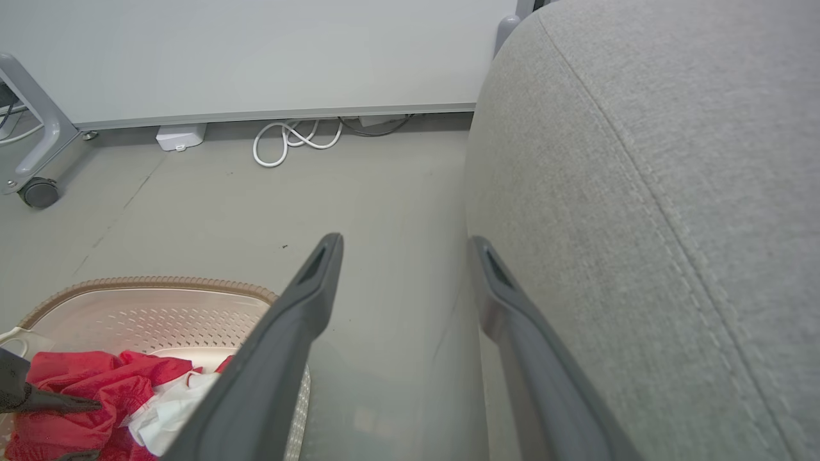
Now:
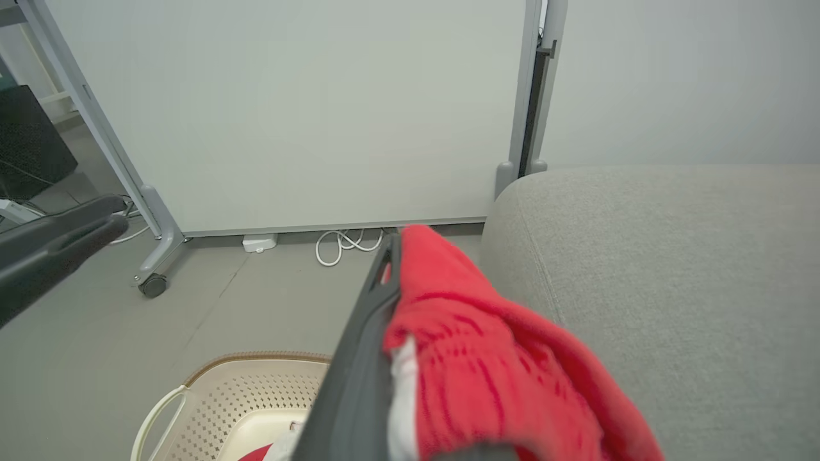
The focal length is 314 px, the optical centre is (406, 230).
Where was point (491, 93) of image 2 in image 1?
out of view
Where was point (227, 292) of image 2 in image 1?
[135, 201]
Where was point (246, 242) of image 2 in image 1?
[160, 137]
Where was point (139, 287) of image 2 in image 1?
[19, 194]
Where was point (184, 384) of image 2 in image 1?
[21, 325]
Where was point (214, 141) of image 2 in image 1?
out of view
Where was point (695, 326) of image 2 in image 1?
out of view
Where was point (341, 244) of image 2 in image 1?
[287, 140]
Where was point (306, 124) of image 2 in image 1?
out of view
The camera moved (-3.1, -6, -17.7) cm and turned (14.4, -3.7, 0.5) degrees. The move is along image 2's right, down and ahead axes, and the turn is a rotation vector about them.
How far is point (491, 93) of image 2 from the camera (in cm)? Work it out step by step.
Match in image 1: out of view, so can't triangulate
Estimated depth ≈ 66.4 cm
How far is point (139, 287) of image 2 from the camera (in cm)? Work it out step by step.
Match in image 1: (19, 194)
Lens distortion: too large to triangulate
Estimated depth ≈ 78.4 cm
